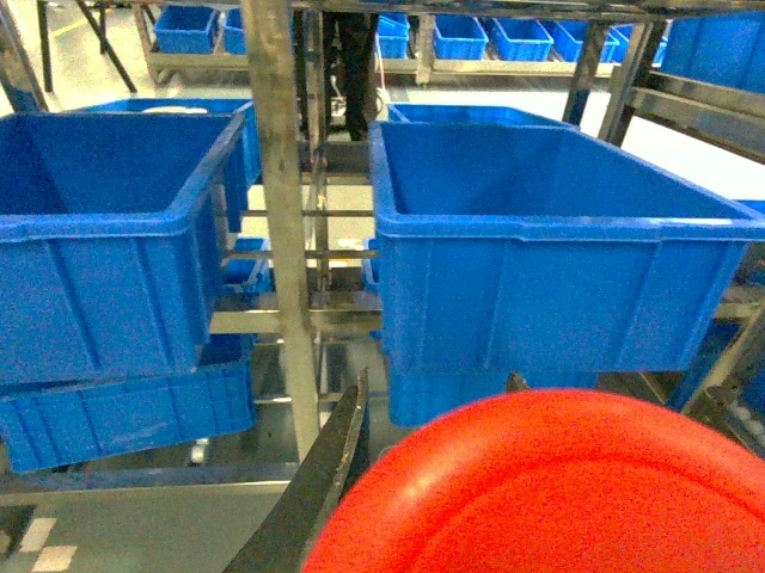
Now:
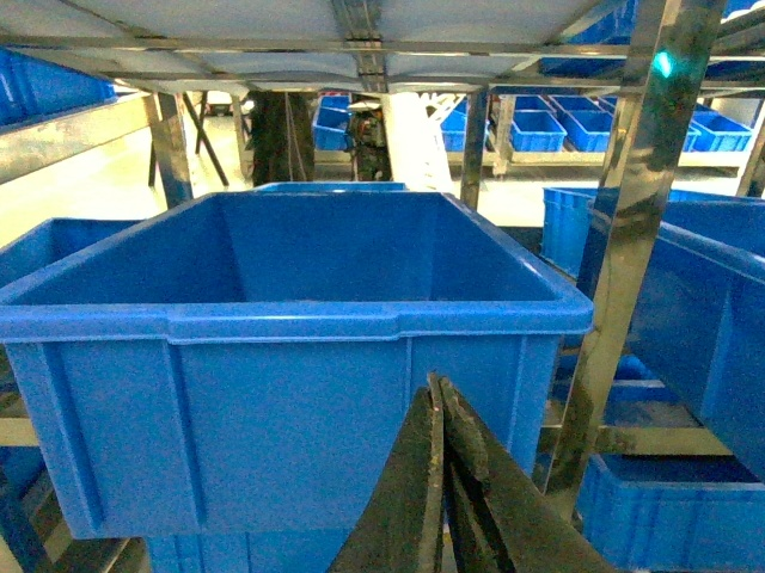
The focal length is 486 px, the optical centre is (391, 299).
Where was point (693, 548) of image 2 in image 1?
hidden
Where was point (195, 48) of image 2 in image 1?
out of view
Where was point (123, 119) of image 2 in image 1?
out of view
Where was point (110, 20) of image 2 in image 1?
out of view
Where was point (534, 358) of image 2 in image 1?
[150, 252]
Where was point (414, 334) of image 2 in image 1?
[40, 236]
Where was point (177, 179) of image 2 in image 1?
[16, 93]
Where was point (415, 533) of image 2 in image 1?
on the gripper
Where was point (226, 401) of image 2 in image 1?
out of view
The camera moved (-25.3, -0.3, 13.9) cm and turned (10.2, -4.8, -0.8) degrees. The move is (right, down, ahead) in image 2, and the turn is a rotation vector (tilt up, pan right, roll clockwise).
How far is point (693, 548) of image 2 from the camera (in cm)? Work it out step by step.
Match in image 1: hidden, so can't triangulate
Depth by eye ≈ 75.9 cm
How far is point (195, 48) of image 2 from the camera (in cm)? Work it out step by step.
Match in image 1: out of view, so can't triangulate
Depth by eye ≈ 51.3 cm
